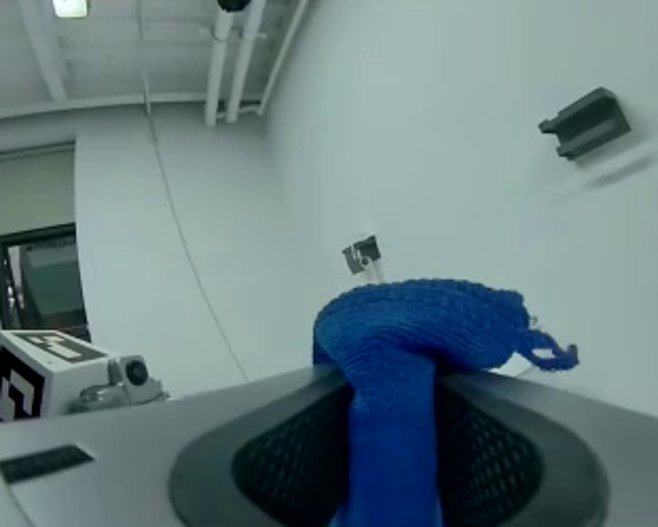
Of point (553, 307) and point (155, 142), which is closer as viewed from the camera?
point (553, 307)

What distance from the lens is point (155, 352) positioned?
2014 mm

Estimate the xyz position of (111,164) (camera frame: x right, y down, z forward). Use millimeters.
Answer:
(-1632, -660, 2136)

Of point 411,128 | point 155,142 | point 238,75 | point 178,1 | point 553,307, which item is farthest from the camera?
point 155,142

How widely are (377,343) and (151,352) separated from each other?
2.305m

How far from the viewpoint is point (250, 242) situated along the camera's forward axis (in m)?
2.388

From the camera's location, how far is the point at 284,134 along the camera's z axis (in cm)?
226.4

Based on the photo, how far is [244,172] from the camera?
8.168 feet

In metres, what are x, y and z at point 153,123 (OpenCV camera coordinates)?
(-1.434, -1.040, 2.304)

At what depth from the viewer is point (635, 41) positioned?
35.6 centimetres

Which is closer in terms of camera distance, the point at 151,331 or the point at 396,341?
the point at 396,341

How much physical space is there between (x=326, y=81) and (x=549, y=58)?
1.243 metres

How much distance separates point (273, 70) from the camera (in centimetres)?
203.9

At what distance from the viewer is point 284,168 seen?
7.845 ft

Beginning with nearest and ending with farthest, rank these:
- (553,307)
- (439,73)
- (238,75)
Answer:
(553,307), (439,73), (238,75)

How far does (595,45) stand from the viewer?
1.430 ft

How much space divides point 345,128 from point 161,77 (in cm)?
175.0

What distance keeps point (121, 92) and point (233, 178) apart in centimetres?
116.5

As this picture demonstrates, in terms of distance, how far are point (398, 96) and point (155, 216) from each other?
6.195 ft

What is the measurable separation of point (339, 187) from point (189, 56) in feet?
5.357

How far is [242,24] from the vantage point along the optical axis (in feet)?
5.454

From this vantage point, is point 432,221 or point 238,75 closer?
point 432,221

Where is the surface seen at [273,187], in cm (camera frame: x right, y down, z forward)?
(-45.4, -60.3, 254.8)
